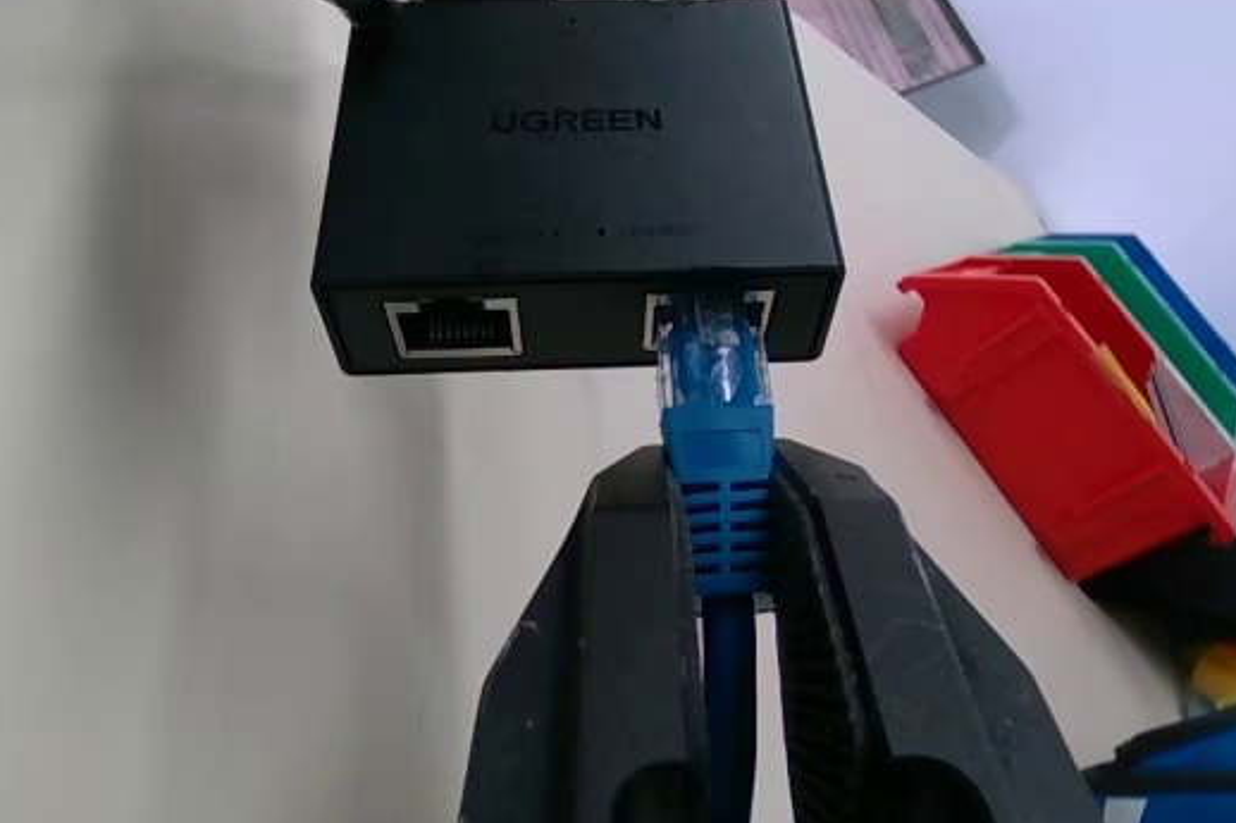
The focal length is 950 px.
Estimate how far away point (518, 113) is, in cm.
12.8
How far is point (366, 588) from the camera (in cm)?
20.0
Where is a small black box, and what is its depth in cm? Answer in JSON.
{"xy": [557, 163], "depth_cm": 12.2}
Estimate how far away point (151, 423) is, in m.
0.189
